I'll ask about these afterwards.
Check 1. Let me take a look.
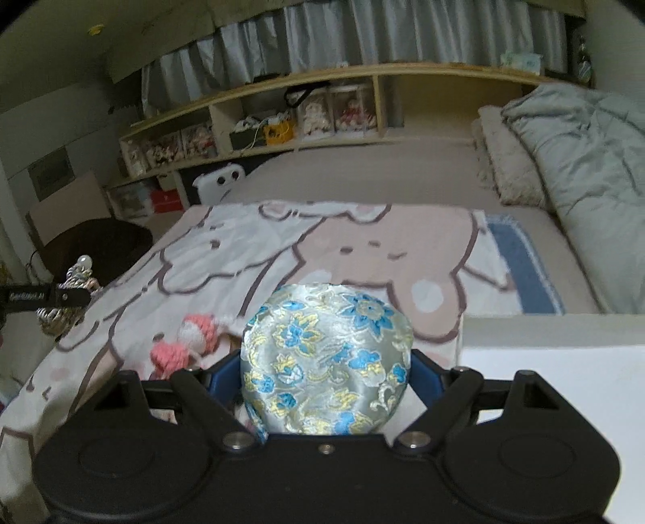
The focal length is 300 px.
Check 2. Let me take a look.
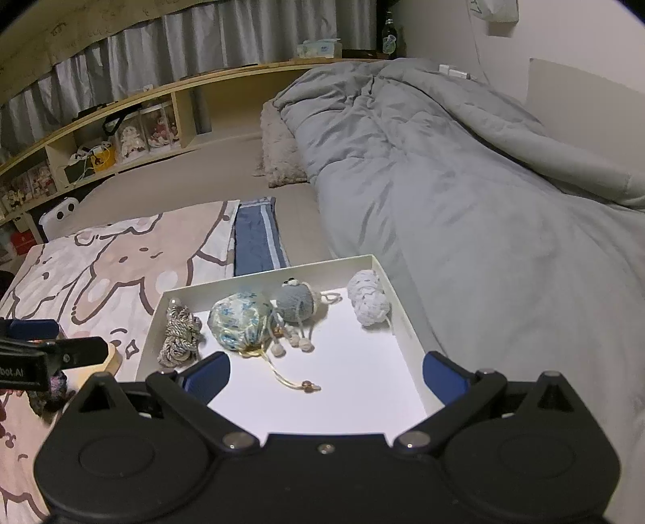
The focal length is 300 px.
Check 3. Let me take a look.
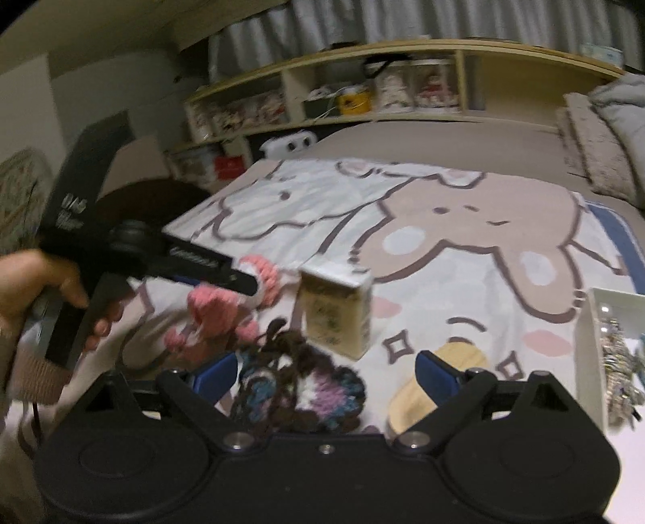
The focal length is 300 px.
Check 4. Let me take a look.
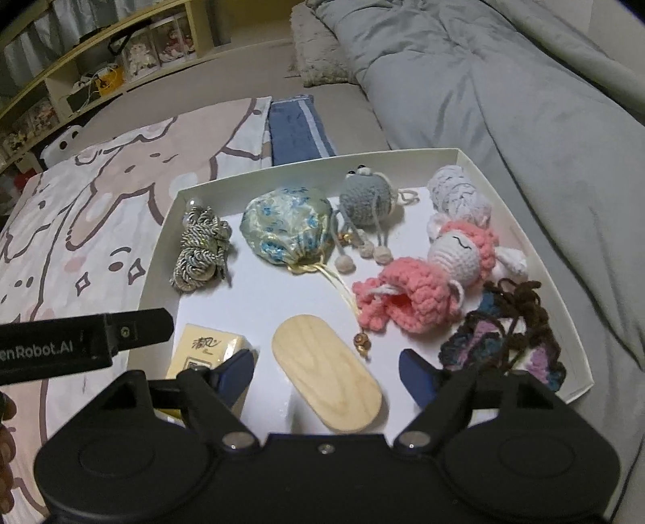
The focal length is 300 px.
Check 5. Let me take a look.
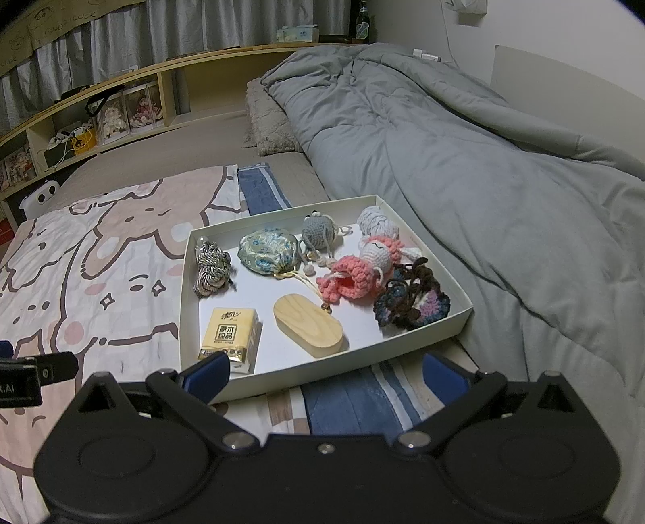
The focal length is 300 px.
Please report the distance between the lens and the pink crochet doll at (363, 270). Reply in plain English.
I'd estimate 35.4cm.
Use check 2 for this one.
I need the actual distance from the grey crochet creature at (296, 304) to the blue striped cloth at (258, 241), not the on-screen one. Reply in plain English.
About 23.3cm.
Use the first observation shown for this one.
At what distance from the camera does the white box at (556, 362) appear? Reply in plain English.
26.8cm.
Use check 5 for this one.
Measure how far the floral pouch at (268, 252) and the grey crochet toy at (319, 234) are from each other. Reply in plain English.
Best guess: 7.8cm.
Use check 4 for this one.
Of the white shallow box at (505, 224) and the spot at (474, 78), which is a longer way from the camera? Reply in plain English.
Looks like the spot at (474, 78).
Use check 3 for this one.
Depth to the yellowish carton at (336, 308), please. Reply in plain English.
That's 22.0cm.
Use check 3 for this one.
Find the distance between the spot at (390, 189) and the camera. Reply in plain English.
I'd estimate 48.4cm.
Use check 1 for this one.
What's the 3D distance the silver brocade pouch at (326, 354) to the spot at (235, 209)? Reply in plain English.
Close to 65.6cm.
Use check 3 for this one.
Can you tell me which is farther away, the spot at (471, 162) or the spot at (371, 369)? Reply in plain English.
That would be the spot at (471, 162).
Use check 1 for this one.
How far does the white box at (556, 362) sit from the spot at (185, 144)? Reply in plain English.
About 169.9cm apart.
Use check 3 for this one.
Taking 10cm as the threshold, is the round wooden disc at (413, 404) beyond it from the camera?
Yep
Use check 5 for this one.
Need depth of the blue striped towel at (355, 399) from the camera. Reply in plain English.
I'd say 28.9cm.
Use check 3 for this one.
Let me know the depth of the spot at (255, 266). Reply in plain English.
Somewhere near 29.0cm.
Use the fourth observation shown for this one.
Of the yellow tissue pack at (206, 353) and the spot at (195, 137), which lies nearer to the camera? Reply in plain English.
The yellow tissue pack at (206, 353) sits closer.
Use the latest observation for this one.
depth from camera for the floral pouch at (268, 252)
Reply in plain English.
It's about 41.3cm away.
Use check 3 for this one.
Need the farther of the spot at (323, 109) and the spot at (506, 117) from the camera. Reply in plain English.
The spot at (323, 109) sits farther back.
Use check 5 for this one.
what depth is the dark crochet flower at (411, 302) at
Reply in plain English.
Maybe 32.6cm.
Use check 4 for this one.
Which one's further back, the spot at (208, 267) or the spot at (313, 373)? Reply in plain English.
The spot at (208, 267) is farther.
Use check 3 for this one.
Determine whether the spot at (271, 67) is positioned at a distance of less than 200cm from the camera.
Yep
